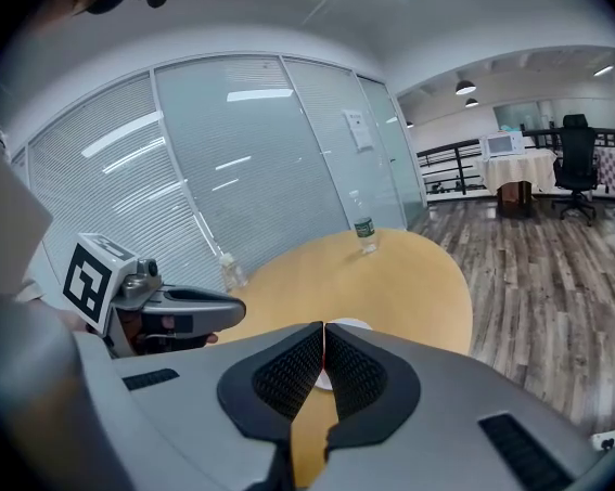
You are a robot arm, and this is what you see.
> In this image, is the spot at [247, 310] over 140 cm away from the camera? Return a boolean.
False
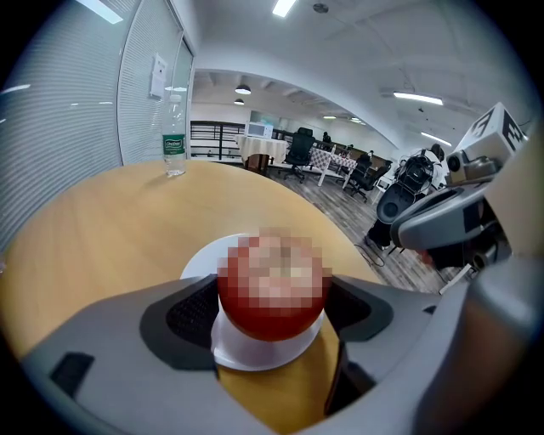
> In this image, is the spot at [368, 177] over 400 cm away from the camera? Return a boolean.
False
